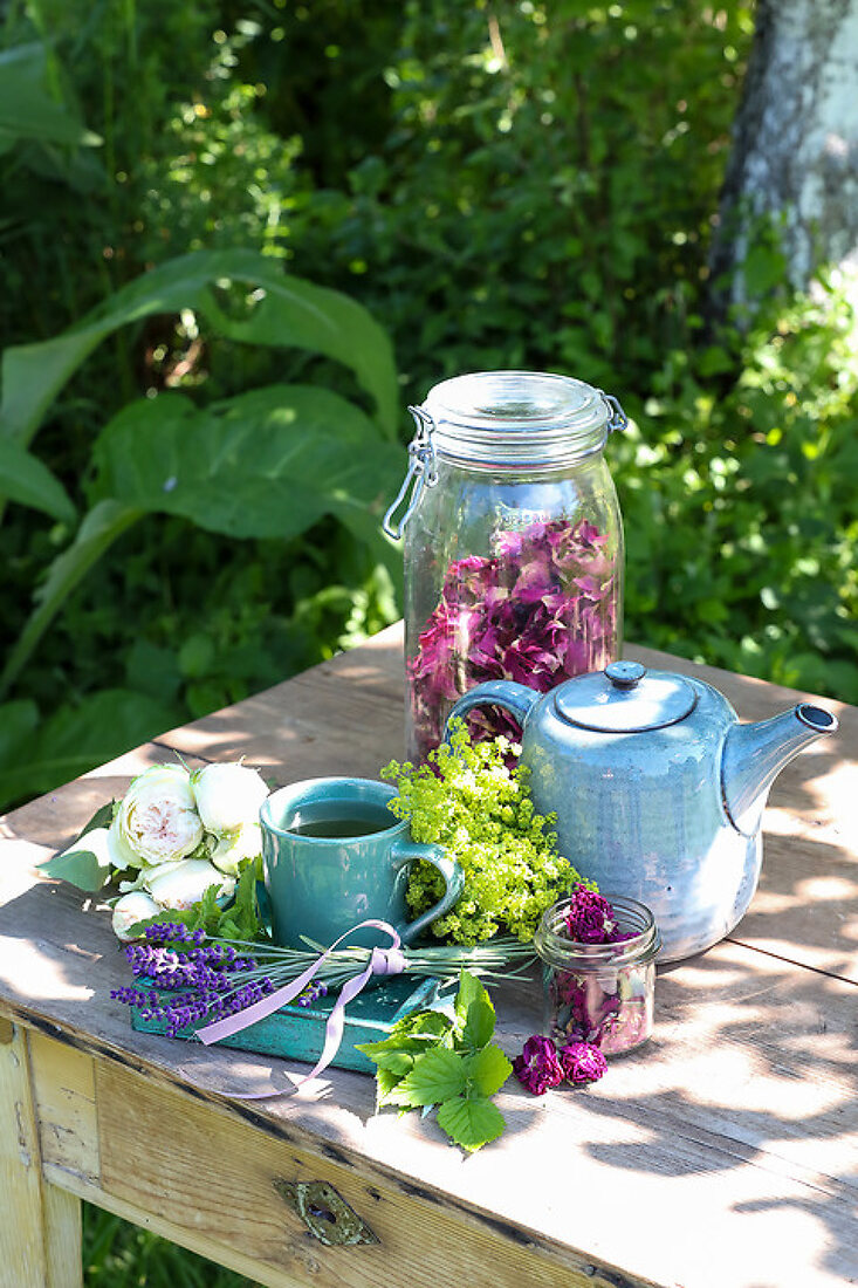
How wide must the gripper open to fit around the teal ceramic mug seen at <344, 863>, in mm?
118 millimeters

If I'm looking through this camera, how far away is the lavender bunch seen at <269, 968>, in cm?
123.0 centimeters

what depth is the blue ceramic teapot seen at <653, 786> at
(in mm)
1231 millimeters

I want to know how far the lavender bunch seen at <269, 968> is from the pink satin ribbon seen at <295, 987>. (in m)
0.033 meters

